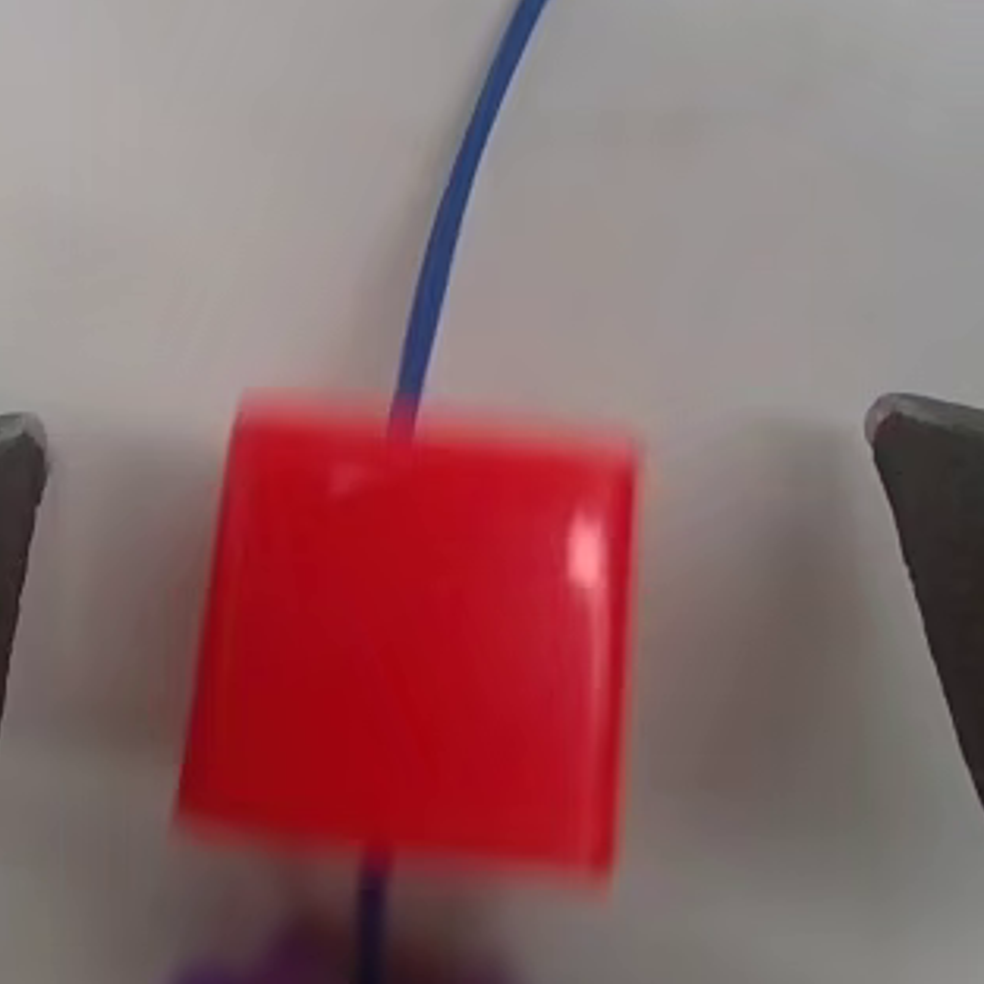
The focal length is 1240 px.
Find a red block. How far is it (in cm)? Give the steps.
Position in the image: (416, 633)
Opposite edges: (394, 857), (439, 419)
Apparent span = √((439 − 394)² + (857 − 419)²) = 440 px
True span ≈ 3.0 cm
Depth = focal length × true span / apparent span = 1240 × 3.0 / 440 = 8.5 cm
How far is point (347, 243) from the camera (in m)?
0.121
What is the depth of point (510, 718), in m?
0.085
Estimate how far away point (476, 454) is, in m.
0.087
